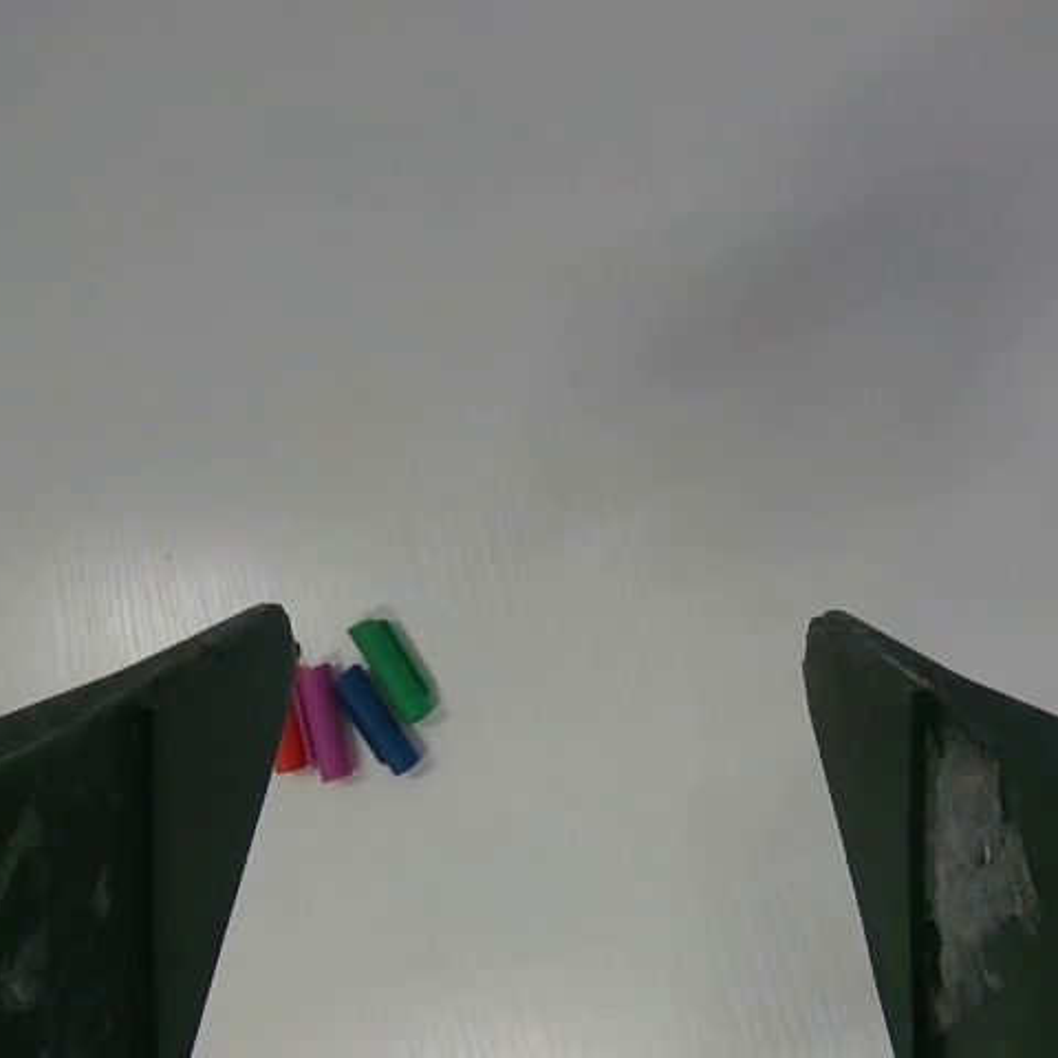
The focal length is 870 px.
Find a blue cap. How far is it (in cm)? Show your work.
Position in the image: (360, 699)
Edge pixels: (342, 672), (406, 770)
Span in the image = √((406 - 342)² + (770 - 672)²) = 117 px
True span ≈ 4.2 cm
Depth = focal length · true span / span in the image = 870 · 4.2 / 117 = 31.2 cm
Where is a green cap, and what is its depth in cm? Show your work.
Position in the image: (384, 649)
Edge pixels: (368, 620), (421, 716)
Span in the image = √((421 - 368)² + (716 - 620)²) = 110 px
True span ≈ 4.0 cm
Depth = focal length · true span / span in the image = 870 · 4.0 / 110 = 31.6 cm
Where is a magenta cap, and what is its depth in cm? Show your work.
Position in the image: (316, 704)
Edge pixels: (310, 669), (336, 779)
Span in the image = √((336 - 310)² + (779 - 669)²) = 113 px
True span ≈ 4.0 cm
Depth = focal length · true span / span in the image = 870 · 4.0 / 113 = 30.8 cm
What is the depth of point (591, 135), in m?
0.350
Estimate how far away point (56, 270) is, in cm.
37.4
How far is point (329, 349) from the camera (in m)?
0.348
